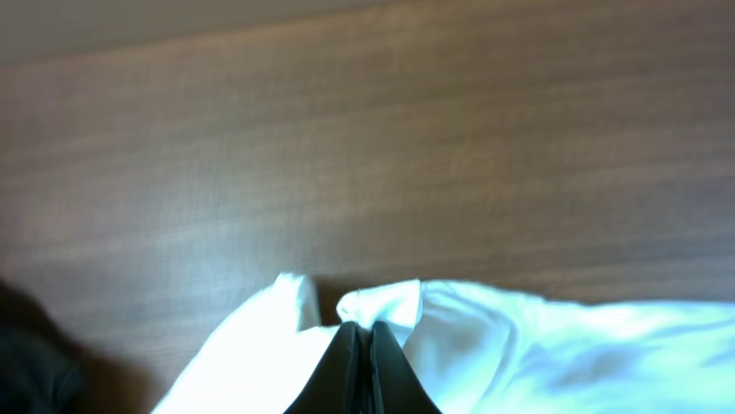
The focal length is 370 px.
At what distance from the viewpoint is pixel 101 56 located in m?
0.343

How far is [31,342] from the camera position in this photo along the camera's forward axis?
0.850ft

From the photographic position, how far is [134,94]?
0.327 m

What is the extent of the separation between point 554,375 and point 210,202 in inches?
10.51

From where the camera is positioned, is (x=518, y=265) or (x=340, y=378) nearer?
(x=340, y=378)

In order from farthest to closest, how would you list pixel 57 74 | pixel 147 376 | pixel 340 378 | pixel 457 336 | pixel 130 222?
pixel 57 74, pixel 130 222, pixel 147 376, pixel 457 336, pixel 340 378

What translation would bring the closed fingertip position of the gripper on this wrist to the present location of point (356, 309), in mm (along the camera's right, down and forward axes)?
(-7, 35, 156)

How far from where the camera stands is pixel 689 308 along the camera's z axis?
22.5 centimetres

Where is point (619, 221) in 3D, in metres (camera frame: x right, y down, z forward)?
(0.166, 0.009, 0.243)

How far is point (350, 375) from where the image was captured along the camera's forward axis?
6.8cm

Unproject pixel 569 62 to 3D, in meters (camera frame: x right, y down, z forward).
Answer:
(0.150, -0.108, 0.276)

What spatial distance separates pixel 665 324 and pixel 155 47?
448 millimetres

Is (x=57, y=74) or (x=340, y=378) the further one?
(x=57, y=74)

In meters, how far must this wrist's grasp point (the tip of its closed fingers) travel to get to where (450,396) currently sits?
0.167

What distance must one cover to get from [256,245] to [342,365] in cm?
21.9

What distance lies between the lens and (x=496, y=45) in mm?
288

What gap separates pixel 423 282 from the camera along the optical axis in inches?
9.90

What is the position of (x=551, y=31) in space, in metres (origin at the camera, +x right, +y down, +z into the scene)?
(0.141, -0.135, 0.284)

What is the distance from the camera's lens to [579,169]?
0.838ft

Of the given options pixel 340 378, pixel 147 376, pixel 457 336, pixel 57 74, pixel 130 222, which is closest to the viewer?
pixel 340 378

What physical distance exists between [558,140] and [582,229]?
0.211 feet

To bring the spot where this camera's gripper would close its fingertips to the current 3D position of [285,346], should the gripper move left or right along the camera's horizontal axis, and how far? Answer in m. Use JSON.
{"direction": "left", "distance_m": 0.054}

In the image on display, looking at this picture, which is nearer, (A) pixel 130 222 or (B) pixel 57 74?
(A) pixel 130 222

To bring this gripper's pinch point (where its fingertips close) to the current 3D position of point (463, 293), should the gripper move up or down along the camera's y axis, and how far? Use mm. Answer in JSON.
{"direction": "down", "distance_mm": 23}

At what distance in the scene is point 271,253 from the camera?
0.272 metres

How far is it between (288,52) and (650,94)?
0.909 feet

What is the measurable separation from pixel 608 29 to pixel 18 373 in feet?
1.546
